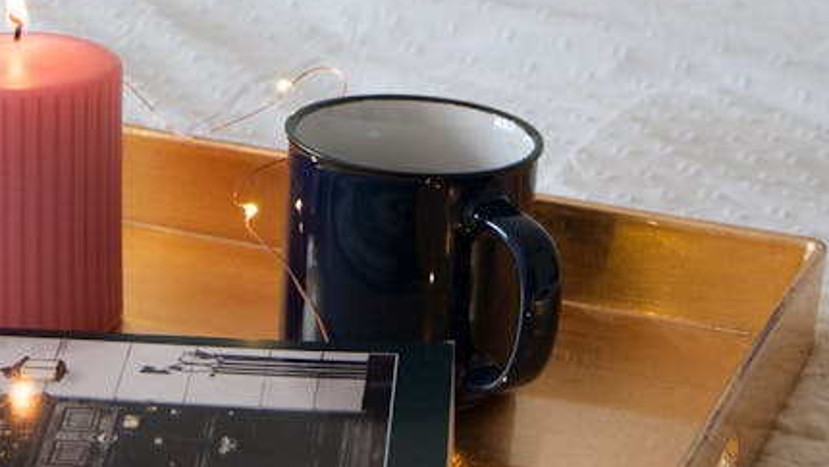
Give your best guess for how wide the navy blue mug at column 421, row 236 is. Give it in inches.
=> 4
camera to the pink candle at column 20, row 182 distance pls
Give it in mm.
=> 1004
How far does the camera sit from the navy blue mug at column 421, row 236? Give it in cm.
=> 96
